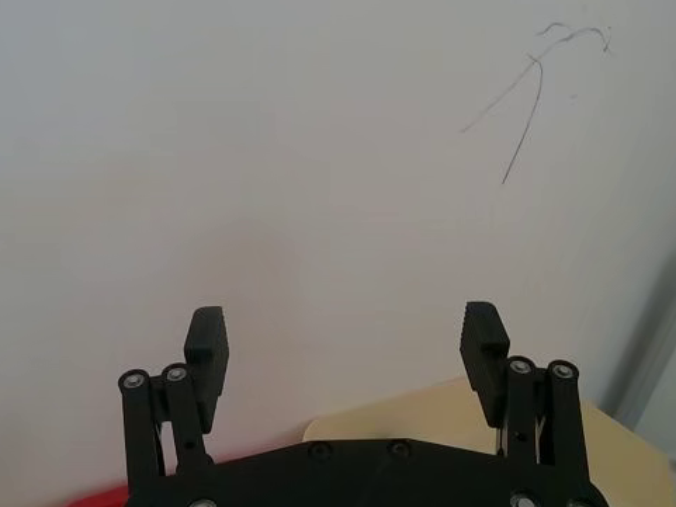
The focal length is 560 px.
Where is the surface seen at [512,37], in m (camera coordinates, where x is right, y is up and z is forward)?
(0.135, 0.168, 0.436)

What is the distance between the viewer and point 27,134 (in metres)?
0.274

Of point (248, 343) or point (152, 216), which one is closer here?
point (152, 216)

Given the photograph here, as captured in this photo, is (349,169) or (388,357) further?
(388,357)

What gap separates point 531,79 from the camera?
1.531 ft

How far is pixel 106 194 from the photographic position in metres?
0.309

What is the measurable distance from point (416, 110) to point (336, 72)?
7.8 centimetres

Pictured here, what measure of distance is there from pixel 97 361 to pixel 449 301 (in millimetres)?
327

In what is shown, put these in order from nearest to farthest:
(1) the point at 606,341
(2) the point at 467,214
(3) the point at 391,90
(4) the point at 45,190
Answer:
1. (4) the point at 45,190
2. (3) the point at 391,90
3. (2) the point at 467,214
4. (1) the point at 606,341

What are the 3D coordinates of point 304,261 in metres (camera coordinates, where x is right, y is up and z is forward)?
(-0.025, -0.007, 0.417)

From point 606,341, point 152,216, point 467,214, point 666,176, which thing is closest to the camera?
point 152,216

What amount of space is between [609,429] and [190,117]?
0.520 metres

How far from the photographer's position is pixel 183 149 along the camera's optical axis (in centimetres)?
32.7

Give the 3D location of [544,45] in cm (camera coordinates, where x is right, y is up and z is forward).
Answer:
(16.9, 17.0, 45.9)

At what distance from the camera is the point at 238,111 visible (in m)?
0.337

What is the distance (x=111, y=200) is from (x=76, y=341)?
9.2 cm

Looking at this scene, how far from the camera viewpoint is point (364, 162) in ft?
1.341

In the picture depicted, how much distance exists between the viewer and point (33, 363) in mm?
318

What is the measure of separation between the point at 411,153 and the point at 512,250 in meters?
0.184

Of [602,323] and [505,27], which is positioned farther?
[602,323]

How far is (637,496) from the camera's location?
51.9 centimetres

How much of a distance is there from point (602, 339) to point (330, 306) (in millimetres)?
457

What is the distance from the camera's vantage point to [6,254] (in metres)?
0.288
